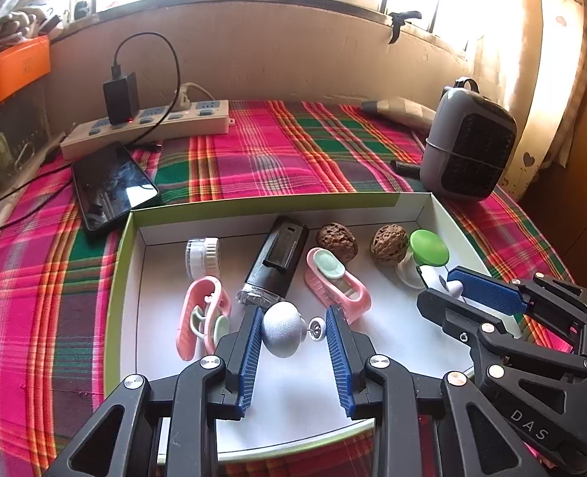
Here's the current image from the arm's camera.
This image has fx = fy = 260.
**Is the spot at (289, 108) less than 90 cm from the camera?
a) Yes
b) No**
a)

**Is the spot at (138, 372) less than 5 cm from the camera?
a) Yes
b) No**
b)

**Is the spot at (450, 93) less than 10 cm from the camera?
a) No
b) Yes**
a)

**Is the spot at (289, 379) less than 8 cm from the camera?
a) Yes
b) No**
b)

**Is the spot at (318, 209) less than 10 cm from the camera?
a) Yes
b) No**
b)

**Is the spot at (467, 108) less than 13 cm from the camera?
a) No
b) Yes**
a)

